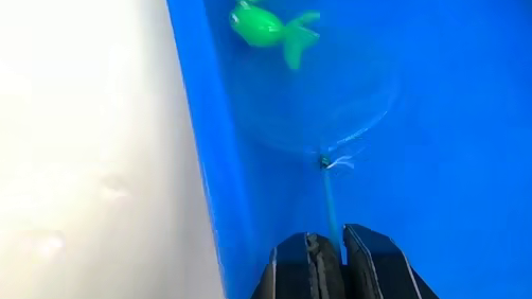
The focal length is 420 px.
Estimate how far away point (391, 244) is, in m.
0.078
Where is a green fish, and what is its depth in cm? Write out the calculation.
Pixel: (259, 27)
Endpoints: (235, 30), (315, 42)
Apparent size = sqrt((315 - 235)^2 + (42 - 30)^2) = 81 px
True size: about 3.2 cm
Distance = focal length * true size / apparent size = 420 * 3.2 / 81 = 16.6 cm
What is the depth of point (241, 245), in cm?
9.2
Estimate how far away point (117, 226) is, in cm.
17.7
